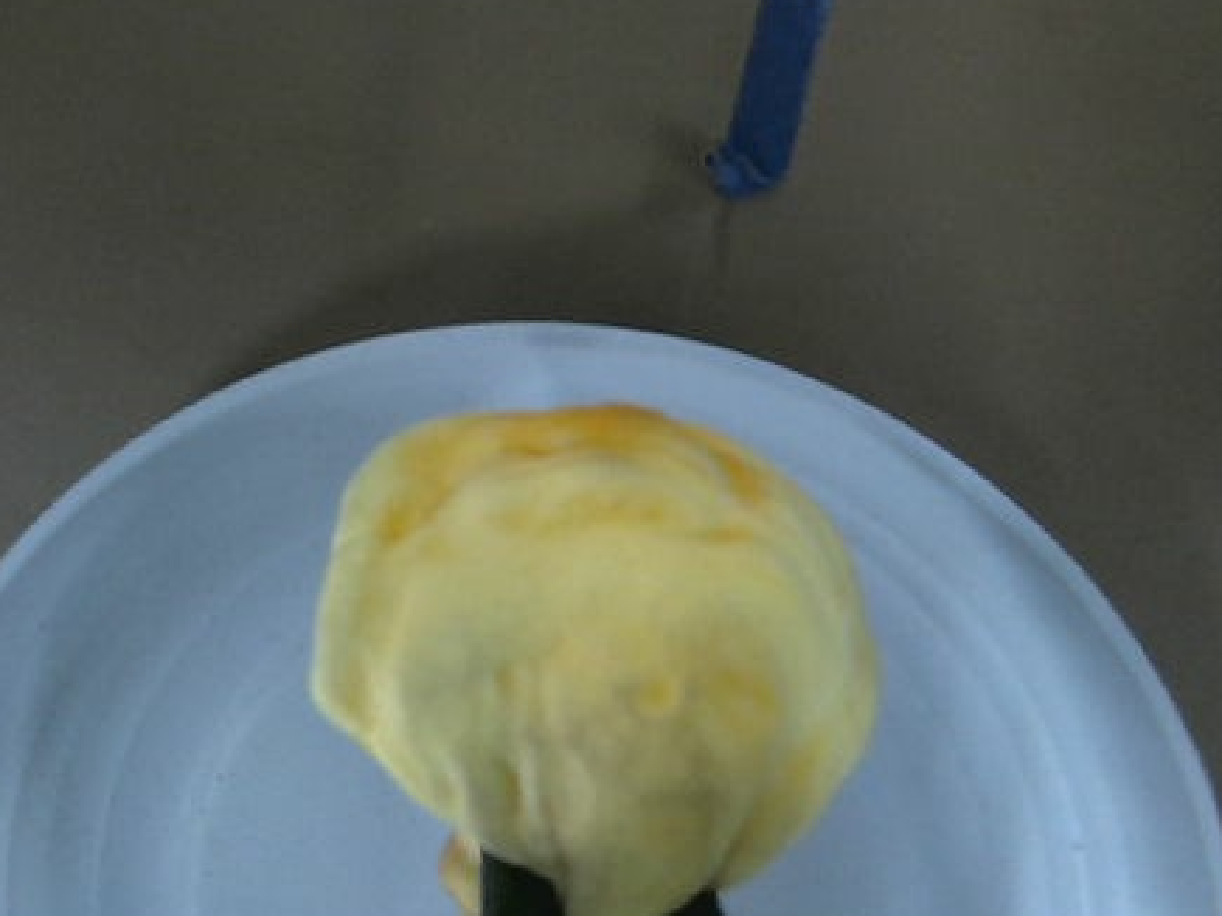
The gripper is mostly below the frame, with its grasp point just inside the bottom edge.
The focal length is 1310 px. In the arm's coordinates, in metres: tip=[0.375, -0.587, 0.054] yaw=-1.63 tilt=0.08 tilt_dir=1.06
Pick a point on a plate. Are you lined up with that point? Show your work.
Plate: at (130, 833)
Where the gripper would land: (585, 883)
Error right in the picture ~ -0.074 m
Error up in the picture ~ -0.013 m (measured in the arm's xy plane; from this camera angle, the point appears above the landing spot)
Picture right, in the arm's axes = (cos(yaw), sin(yaw)) = (cos(-1.63), sin(-1.63)) = (-0.059, -0.998)
Picture up, in the arm's axes = (-sin(yaw), cos(yaw)) = (0.998, -0.059)
Move = error right * picture right + error up * picture up = -0.074 * (-0.059, -0.998) + (-0.013) * (0.998, -0.059) = (-0.009, 0.075) m
New position = tip + move = (0.375, -0.587) + (-0.009, 0.075) = (0.366, -0.512) m
Distance to move = sqrt((-0.009)**2 + 0.075**2) = 0.076 m
Lined up (within 0.02 m)? 0.076 >= 0.02, so no
